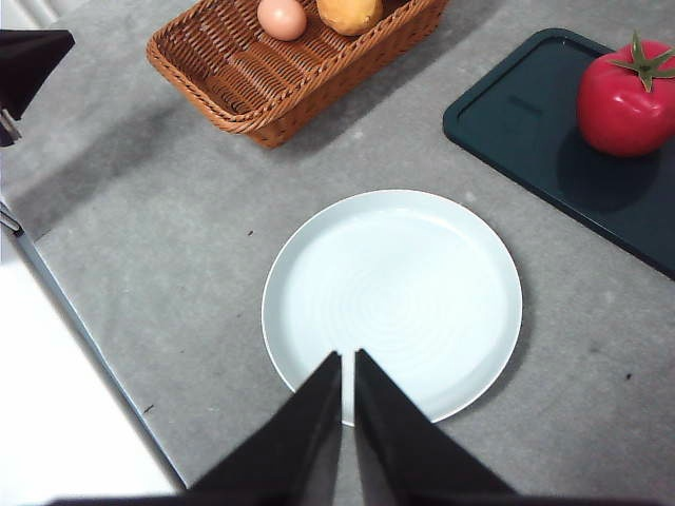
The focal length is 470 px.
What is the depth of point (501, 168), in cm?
39.1
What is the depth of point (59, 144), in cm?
52.1
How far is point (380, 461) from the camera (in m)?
0.083
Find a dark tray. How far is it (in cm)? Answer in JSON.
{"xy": [514, 120], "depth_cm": 41.6}
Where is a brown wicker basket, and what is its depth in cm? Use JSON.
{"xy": [258, 84], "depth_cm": 49.5}
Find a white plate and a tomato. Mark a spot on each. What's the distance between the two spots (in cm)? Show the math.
White plate: pixel (399, 274), depth ≈ 36.4 cm
Tomato: pixel (627, 86), depth ≈ 33.1 cm
Offset in the image plane ≈ 20.3 cm
Depth offset = 36.4 - 33.1 = 3.3 cm
Distance = √(offset in the image plane² + depth offset²) = √(20.3² + 3.3²) = 20.6 cm
